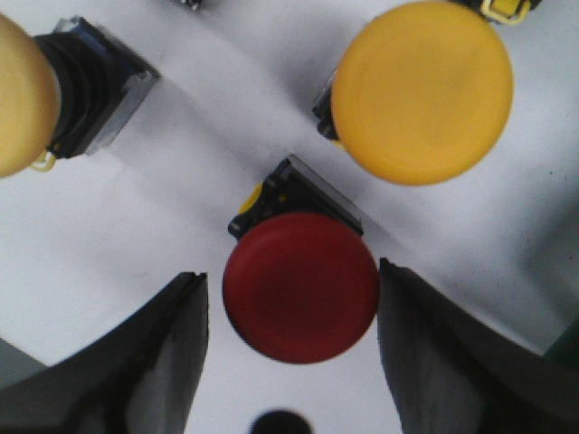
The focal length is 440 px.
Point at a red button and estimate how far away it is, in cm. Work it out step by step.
Location: (300, 278)
Edge pixels: (223, 287), (377, 287)
Size in the image = 377 − 223 = 154 px
Physical size ≈ 3.8 cm
Depth = focal length × physical size ÷ size in the image = 440 × 3.8 ÷ 154 = 10.9 cm
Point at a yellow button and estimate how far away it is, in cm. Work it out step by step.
Location: (422, 86)
Edge pixels: (332, 92), (512, 92)
Size in the image = 512 − 332 = 180 px
Physical size ≈ 3.8 cm
Depth = focal length × physical size ÷ size in the image = 440 × 3.8 ÷ 180 = 9.3 cm
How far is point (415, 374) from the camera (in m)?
0.096
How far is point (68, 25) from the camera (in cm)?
14.8
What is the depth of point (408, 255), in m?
0.184
